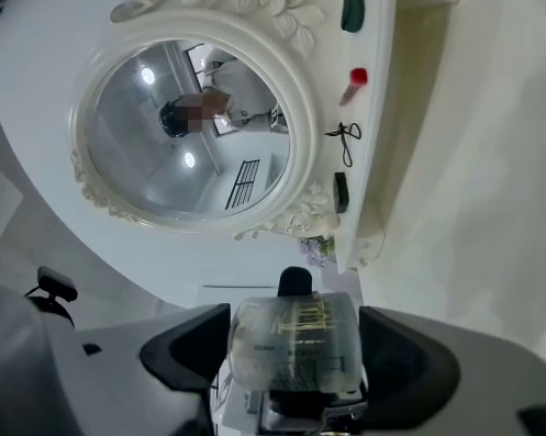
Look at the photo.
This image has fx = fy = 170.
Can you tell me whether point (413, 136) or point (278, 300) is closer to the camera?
Point (278, 300).
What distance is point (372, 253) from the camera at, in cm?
33.7 cm.
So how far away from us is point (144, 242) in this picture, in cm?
73.4 cm.
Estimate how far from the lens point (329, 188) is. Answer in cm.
35.1 cm.
